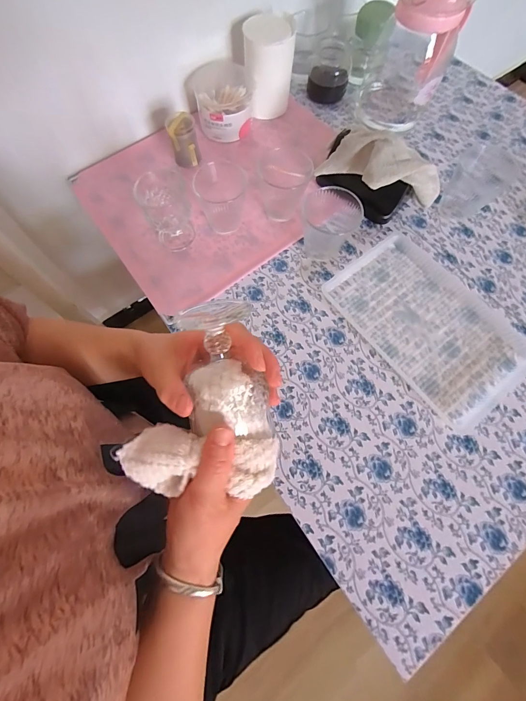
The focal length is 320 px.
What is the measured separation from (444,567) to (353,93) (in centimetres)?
73.8

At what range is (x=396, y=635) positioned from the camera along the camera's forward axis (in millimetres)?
379

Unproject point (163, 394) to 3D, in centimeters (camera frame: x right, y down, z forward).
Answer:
(-7.3, 2.7, 23.3)

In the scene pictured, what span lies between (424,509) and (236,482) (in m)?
0.275

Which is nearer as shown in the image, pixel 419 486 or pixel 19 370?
pixel 19 370

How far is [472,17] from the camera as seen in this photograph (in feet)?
3.398

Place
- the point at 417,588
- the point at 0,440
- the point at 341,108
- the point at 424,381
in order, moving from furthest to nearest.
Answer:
the point at 341,108
the point at 424,381
the point at 417,588
the point at 0,440

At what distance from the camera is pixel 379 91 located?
1.825 ft

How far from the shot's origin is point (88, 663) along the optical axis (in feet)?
0.629

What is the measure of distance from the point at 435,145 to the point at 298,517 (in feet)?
2.085

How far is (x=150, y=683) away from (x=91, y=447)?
15.5 cm

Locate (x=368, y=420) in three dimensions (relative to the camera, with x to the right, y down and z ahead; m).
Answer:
(0.127, 0.078, 0.428)

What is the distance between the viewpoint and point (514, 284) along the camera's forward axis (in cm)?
48.6

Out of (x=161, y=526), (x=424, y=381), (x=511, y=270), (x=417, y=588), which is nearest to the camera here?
(x=161, y=526)

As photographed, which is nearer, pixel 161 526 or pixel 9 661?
pixel 9 661

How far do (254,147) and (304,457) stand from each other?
0.497 meters

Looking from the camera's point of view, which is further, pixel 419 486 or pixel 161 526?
pixel 419 486

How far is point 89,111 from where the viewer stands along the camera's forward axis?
0.414 meters

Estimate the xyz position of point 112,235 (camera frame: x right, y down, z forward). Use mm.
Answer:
(-241, -190, 477)

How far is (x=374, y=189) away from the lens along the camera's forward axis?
1.430ft

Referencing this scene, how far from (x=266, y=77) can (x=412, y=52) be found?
0.367m

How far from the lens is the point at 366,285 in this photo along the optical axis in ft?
1.549

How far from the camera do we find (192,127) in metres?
0.444
